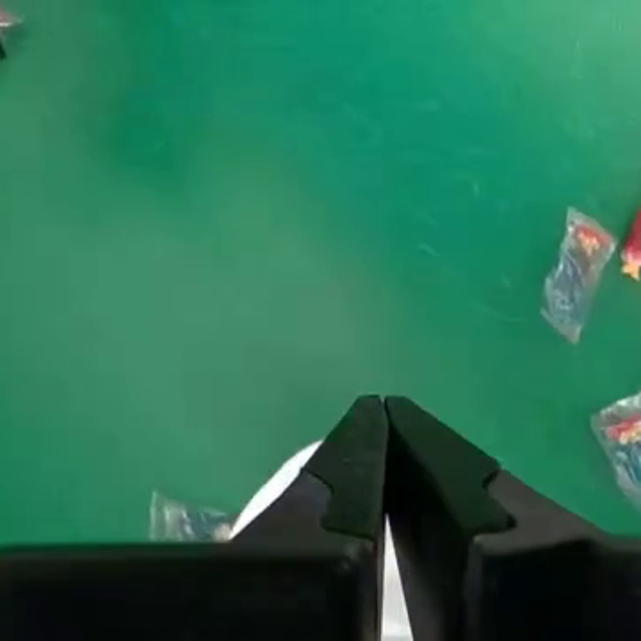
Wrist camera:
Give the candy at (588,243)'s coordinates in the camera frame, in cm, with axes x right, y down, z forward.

(16.0, -5.0, 36.6)

